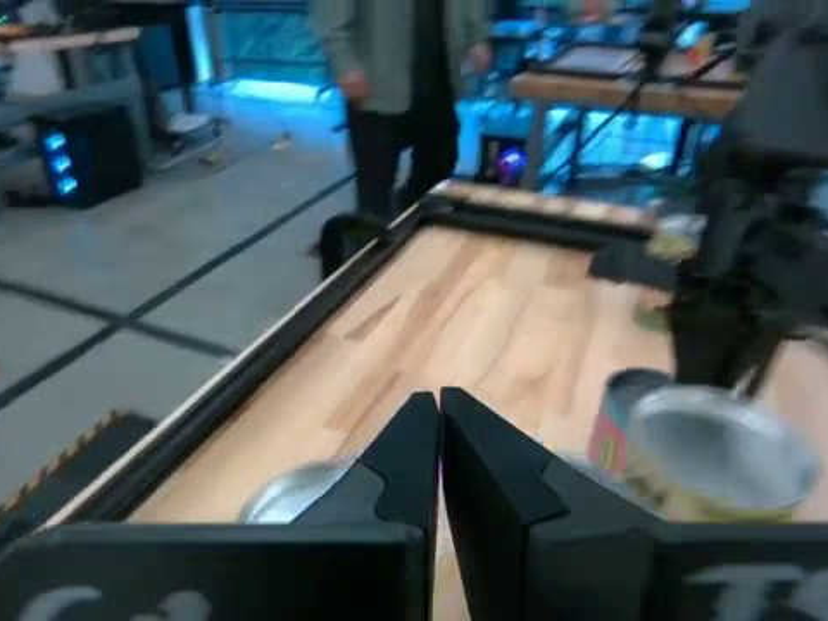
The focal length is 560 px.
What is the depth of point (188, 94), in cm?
449.7
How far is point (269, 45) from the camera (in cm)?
524.0
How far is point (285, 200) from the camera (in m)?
3.345
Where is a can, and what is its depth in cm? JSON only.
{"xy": [720, 459], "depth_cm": 22.2}
